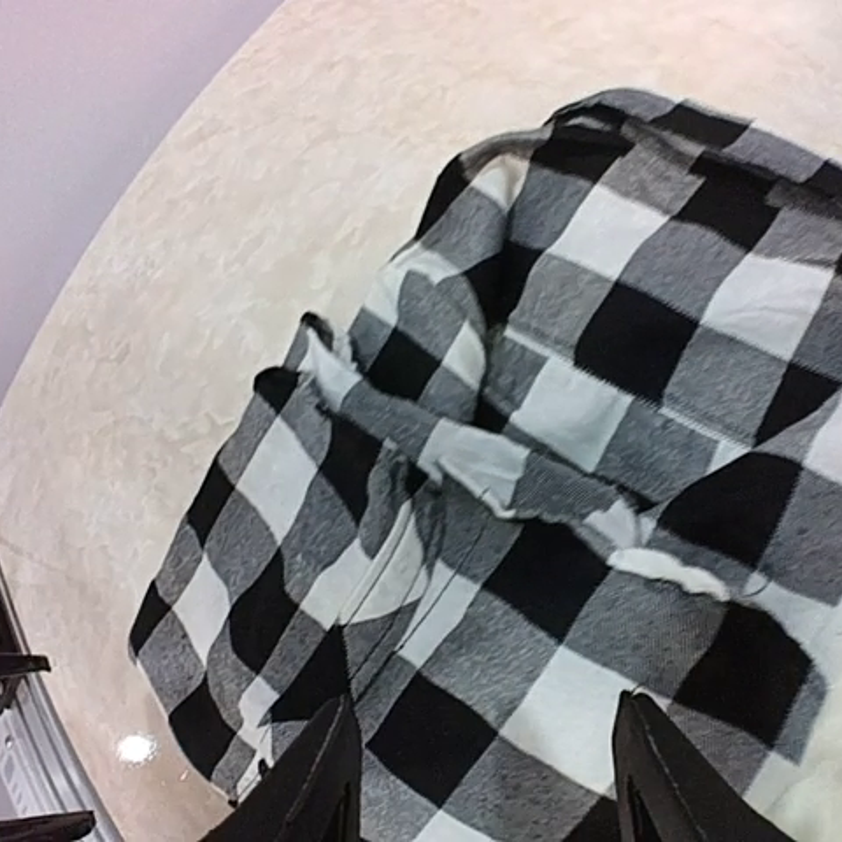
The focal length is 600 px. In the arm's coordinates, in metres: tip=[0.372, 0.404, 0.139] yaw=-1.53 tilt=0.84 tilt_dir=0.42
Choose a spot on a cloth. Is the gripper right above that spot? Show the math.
Cloth: at (620, 439)
Where the gripper would land: (598, 674)
Gap right in the image ≈ 0.005 m
Gap up in the image ≈ 0.085 m
Image right, in the arm's axes = (cos(yaw), sin(yaw)) = (cos(-1.53), sin(-1.53)) = (0.041, -0.999)
Image up, in the arm's axes = (-sin(yaw), cos(yaw)) = (0.999, 0.041)
Move = gap right × image right + gap up × image up = 0.005 × (0.041, -0.999) + 0.085 × (0.999, 0.041) = (0.085, -0.002) m
New position = tip + move = (0.372, 0.404) + (0.085, -0.002) = (0.457, 0.402) m
Length of the move = √(0.085² + (-0.002)²) = 0.085 m
Lined up (within 0.02 m)? 0.085 ≥ 0.02, so no
